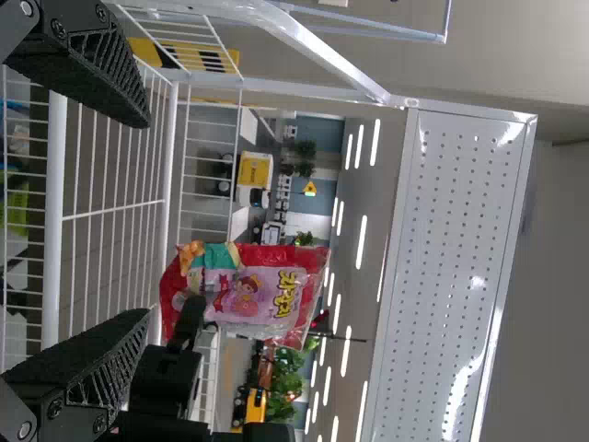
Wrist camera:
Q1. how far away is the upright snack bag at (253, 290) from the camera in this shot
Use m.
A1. Around 0.470 m.

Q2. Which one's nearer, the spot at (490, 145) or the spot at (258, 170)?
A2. The spot at (490, 145).

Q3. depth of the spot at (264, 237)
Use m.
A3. Around 8.744 m.

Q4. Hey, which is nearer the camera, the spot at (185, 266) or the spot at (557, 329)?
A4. The spot at (185, 266).

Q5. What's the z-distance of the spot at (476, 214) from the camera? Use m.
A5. Around 0.542 m.

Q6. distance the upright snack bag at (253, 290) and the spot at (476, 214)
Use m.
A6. Around 0.349 m.

